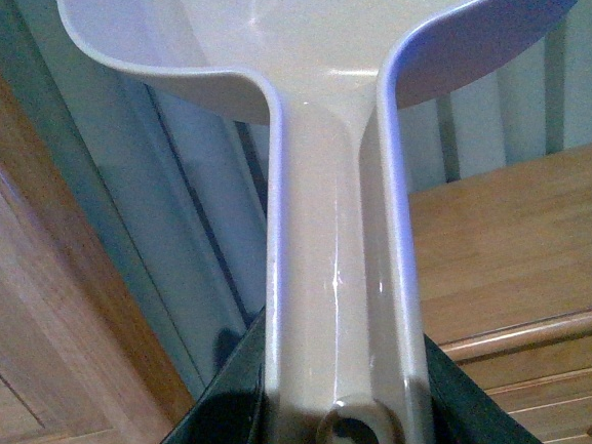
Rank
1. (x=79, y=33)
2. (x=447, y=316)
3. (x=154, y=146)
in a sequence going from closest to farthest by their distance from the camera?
(x=79, y=33) < (x=447, y=316) < (x=154, y=146)

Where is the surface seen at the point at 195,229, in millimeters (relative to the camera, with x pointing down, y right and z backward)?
(14, -196, -800)

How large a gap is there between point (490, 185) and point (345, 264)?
73.2 cm

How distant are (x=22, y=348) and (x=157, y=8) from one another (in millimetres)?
353

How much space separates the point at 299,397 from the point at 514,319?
445 mm

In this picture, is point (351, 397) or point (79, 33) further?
point (79, 33)

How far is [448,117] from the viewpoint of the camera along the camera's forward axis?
0.737 metres

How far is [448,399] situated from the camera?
71 mm

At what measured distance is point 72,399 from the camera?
409 millimetres

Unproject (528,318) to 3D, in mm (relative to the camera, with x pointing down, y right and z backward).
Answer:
(105, 253, -440)

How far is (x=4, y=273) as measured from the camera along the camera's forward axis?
0.343 meters

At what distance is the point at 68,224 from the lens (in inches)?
13.85

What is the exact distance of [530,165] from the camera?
2.491 feet

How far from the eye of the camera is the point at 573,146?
2.494ft

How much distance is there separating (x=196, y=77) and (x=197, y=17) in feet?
0.378

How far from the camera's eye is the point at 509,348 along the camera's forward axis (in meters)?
0.436

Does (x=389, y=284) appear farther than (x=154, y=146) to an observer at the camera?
No

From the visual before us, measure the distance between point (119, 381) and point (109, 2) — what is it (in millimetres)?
340

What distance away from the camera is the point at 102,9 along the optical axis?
0.169m

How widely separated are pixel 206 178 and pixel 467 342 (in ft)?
1.674

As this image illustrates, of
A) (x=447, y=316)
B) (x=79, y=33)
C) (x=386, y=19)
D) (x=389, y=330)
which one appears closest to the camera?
(x=389, y=330)

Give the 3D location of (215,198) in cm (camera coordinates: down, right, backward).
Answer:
(-4.4, -14.9, -76.4)

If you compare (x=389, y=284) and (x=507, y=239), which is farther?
(x=507, y=239)
